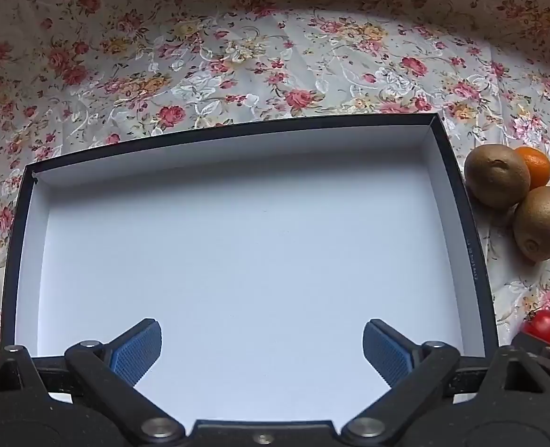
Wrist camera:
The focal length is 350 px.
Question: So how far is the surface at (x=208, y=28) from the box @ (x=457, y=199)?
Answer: 29.5 cm

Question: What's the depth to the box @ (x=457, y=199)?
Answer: 20.6 cm

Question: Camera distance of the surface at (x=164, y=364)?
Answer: 20.7 cm

